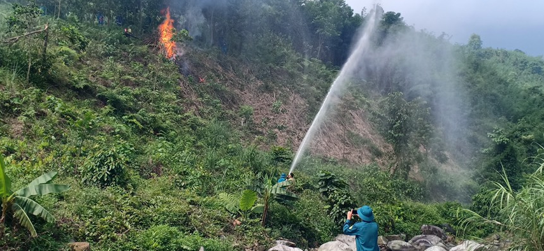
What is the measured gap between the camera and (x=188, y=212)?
52.3ft

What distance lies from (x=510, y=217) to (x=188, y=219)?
9329 millimetres

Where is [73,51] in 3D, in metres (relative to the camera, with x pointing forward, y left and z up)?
(25.17, 9.21, 3.42)

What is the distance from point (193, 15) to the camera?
40.8m

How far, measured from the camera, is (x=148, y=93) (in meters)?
28.1

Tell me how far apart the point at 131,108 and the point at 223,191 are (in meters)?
8.71

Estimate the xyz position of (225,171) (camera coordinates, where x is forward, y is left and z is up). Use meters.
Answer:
(20.96, 1.81, -1.79)

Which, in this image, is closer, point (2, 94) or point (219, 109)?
point (2, 94)

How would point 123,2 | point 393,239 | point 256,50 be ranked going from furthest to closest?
1. point 256,50
2. point 123,2
3. point 393,239

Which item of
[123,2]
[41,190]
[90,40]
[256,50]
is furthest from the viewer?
[256,50]

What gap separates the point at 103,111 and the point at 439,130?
110ft

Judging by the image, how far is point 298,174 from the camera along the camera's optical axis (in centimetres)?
2429

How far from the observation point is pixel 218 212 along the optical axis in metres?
16.7

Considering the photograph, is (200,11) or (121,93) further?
(200,11)

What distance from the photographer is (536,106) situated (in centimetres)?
5448

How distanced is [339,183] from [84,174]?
994cm

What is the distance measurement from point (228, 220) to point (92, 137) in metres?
6.42

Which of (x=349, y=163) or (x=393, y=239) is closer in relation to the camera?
(x=393, y=239)

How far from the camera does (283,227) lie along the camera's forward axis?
1800cm

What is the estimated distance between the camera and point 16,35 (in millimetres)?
21691

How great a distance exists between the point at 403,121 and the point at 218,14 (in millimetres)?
17816

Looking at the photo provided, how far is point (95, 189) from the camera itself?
1495cm

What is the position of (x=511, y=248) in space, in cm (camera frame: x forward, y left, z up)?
(933, -428, -221)
